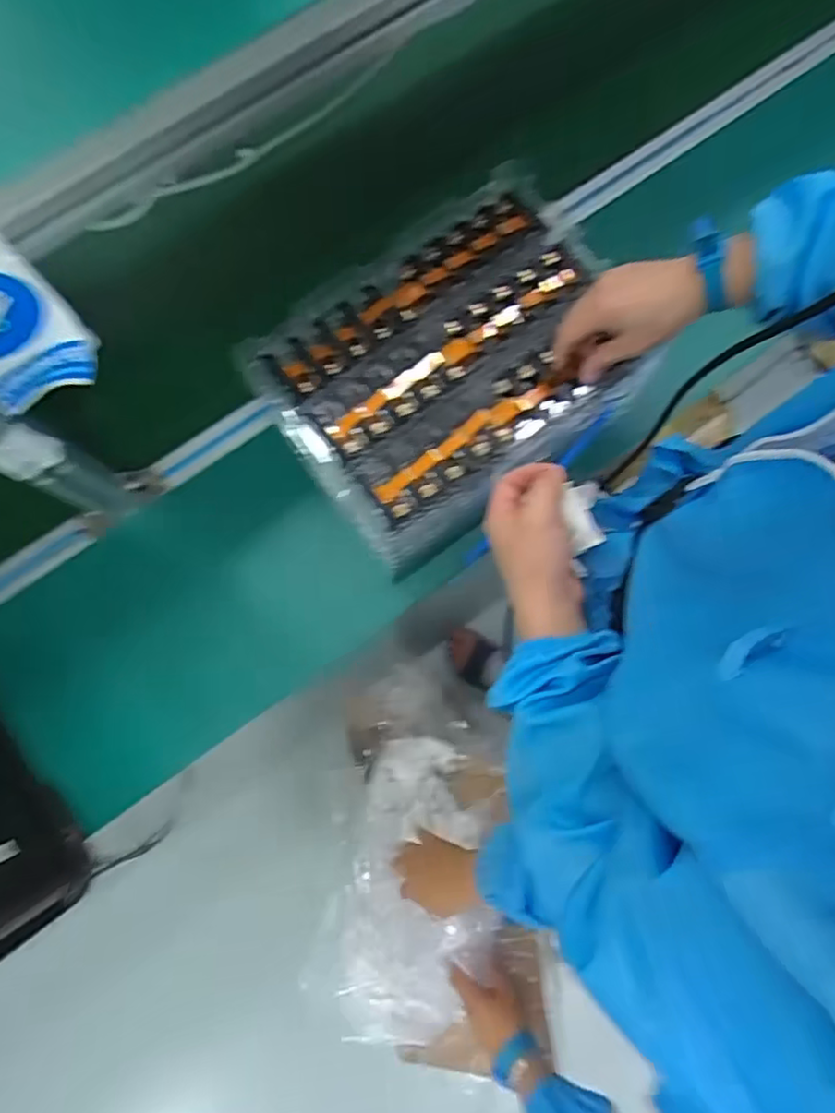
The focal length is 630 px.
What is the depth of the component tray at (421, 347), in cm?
67.6
